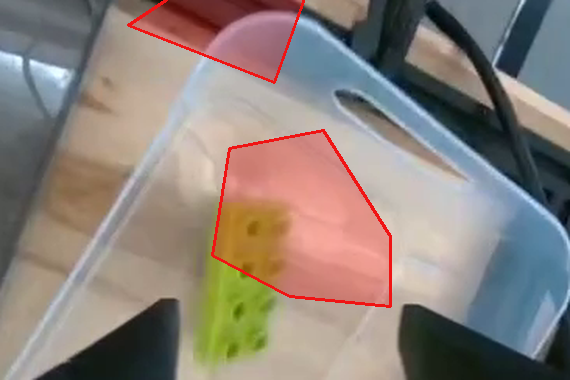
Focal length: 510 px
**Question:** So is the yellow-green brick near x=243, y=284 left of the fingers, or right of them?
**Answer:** left

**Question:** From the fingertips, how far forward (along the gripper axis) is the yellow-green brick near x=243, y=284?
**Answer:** 8.6 cm

